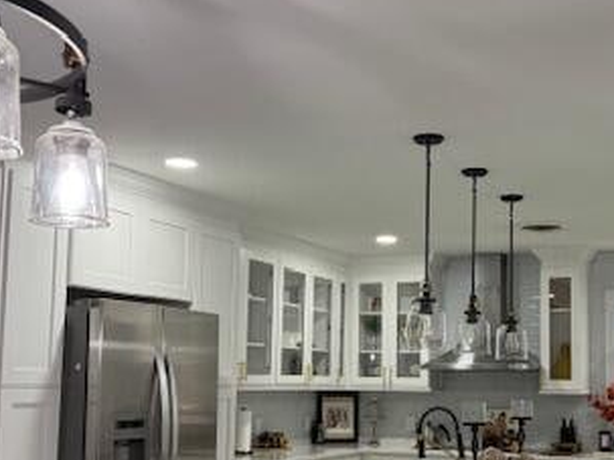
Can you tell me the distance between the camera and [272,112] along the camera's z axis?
3.39 m

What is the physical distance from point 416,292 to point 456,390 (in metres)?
0.86

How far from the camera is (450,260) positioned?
701 centimetres

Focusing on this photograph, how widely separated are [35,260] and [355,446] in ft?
12.1

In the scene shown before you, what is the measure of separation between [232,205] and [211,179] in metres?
0.66

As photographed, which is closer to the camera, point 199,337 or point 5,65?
point 5,65

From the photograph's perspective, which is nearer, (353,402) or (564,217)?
(564,217)

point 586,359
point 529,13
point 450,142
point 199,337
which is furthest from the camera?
point 586,359

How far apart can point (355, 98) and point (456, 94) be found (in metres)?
0.36

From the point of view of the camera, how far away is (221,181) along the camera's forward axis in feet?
15.0

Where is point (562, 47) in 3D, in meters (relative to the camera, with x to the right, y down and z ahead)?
(0.78, -0.55, 2.63)

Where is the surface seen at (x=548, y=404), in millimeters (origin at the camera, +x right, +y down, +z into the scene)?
(1879, 1358, 6563)

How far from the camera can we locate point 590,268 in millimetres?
6554

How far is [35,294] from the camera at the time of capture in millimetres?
3948

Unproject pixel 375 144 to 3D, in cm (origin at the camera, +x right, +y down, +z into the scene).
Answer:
(30, -36, 376)

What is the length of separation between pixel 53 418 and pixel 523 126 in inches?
93.8

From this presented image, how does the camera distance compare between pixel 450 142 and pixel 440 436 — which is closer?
pixel 450 142

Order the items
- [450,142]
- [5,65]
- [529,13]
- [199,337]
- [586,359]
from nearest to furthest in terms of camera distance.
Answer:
[5,65] < [529,13] < [450,142] < [199,337] < [586,359]

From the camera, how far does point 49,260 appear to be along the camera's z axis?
4.03 metres

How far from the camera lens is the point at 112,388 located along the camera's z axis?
3.95 meters

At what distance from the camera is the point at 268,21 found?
2.56 m

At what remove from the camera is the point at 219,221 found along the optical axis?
521cm

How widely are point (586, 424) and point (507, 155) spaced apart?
339cm
